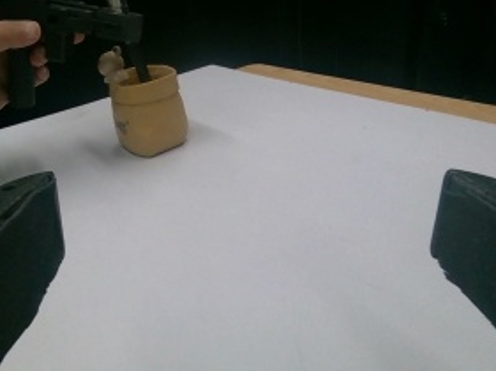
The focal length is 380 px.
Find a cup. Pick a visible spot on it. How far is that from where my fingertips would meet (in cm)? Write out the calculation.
Where the fingertips would meet: at (241, 188), depth: about 11.2 cm
Cup: at (150, 119), depth: about 38.1 cm
Forward = object depth - fingertip depth = 38.1 - 11.2 = 26.9 cm
Right of the fingertips: about -6.8 cm
Down from the fingertips: about -4.9 cm
Distance = sqrt(forward^2 + right^2 + down^2) = sqrt(26.9^2 + (-6.8)^2 + (-4.9)^2) = 28.2 cm
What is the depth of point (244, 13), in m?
1.422
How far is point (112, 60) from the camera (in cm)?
38.7
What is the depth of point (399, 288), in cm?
21.1
